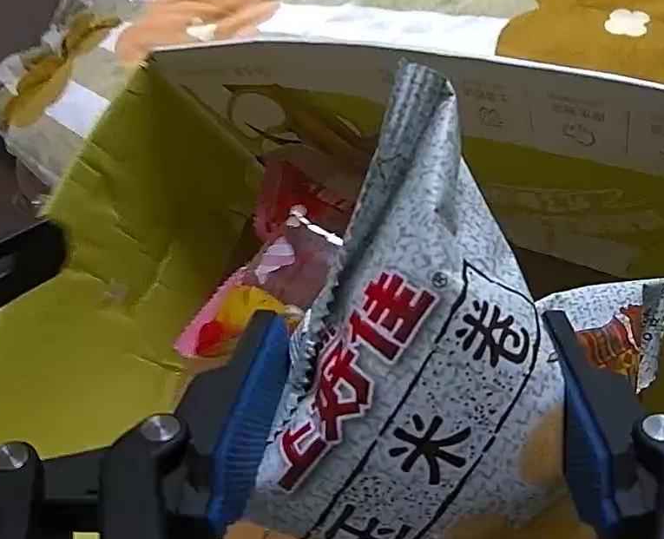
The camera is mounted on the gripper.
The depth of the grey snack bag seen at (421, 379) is 8.9 cm.
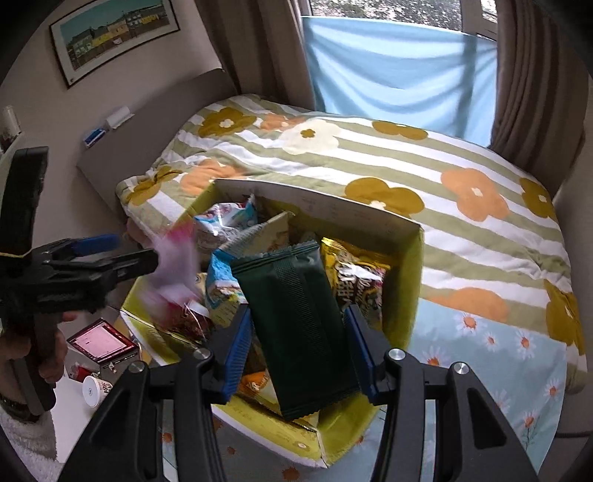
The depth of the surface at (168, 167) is 87.9 cm.
